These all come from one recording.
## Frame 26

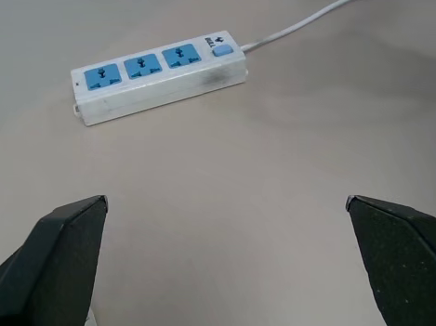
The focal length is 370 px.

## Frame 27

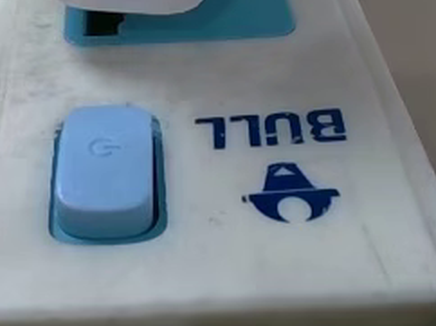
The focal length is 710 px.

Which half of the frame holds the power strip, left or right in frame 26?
left

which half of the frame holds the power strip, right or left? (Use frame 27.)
right

